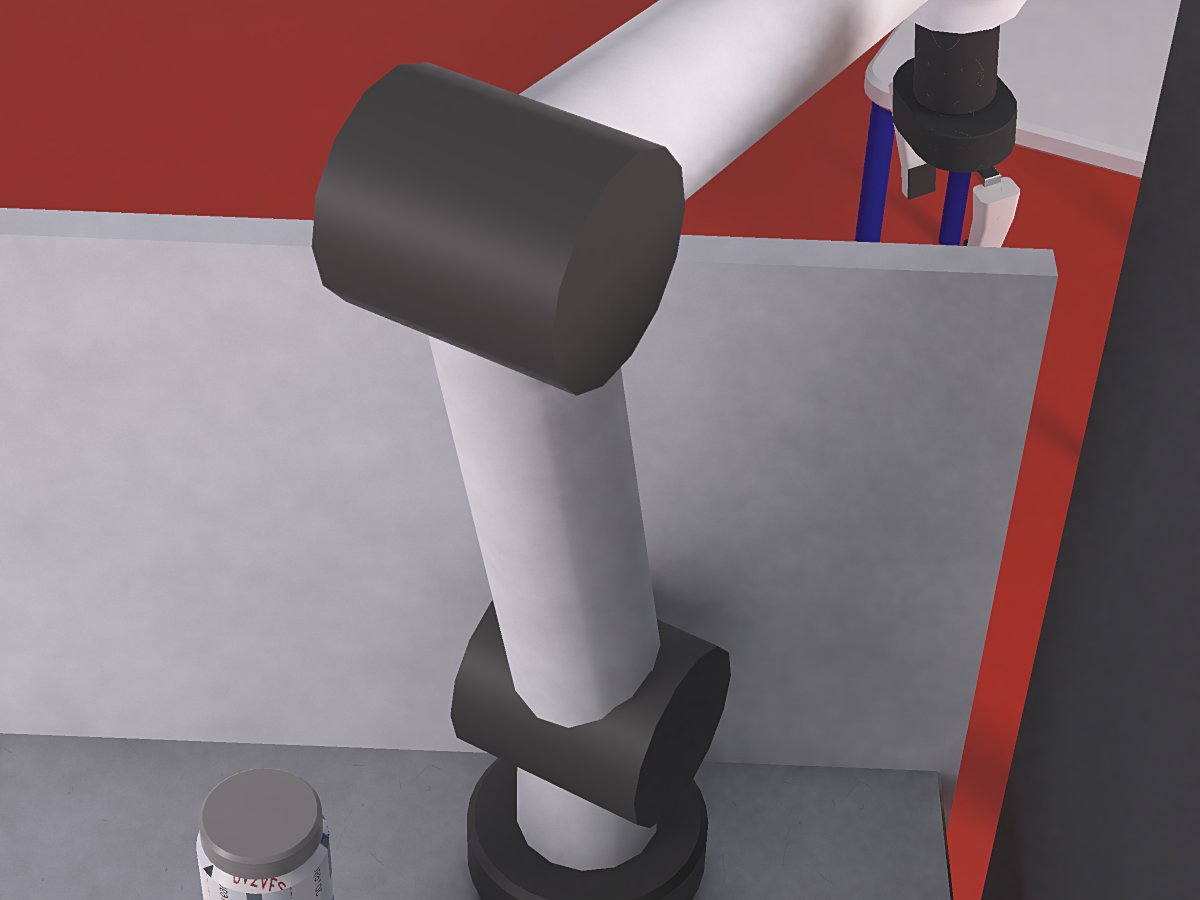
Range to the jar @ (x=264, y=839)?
102.5 cm.
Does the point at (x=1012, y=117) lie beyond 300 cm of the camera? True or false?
False.
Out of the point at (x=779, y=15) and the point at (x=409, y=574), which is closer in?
The point at (x=779, y=15).
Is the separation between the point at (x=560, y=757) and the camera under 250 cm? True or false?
True.
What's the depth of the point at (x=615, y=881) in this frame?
114.3 cm.
